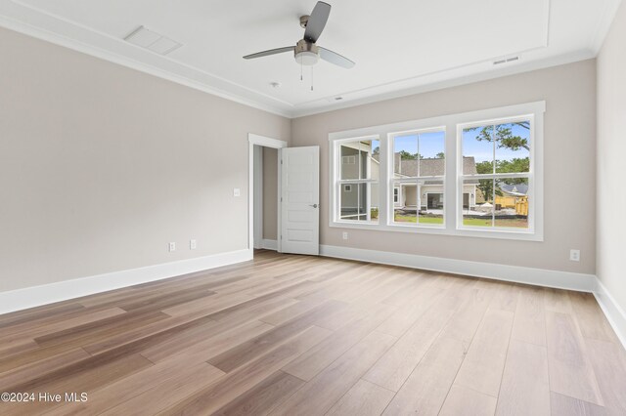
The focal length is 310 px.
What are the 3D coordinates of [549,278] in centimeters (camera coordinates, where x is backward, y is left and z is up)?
(-383, -295, -89)

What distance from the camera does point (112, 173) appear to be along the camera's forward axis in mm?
3707

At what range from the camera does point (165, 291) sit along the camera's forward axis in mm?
3607

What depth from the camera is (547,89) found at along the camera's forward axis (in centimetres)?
383

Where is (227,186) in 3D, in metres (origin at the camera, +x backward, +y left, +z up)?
(-5.08, 1.42, 0.36)

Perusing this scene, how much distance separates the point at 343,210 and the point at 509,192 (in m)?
2.68

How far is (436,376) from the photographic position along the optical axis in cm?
188

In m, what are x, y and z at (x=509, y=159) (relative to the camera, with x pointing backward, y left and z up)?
(-4.15, -2.66, 0.66)

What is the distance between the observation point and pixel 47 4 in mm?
2744

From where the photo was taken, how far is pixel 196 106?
4609mm

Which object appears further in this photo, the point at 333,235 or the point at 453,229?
the point at 333,235

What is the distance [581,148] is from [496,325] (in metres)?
2.53

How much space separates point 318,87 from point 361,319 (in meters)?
3.56

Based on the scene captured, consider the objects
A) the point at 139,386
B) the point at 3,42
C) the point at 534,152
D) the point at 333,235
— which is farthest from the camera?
the point at 333,235

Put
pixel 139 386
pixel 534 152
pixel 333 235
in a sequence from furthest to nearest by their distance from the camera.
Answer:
pixel 333 235, pixel 534 152, pixel 139 386

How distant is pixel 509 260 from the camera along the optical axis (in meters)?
4.10

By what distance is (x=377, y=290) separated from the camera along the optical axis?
12.0 feet

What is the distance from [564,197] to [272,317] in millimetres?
3743

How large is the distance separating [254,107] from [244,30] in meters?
2.40

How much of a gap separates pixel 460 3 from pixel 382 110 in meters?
2.48

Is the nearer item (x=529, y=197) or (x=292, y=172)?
(x=529, y=197)

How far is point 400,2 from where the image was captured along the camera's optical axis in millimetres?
2691
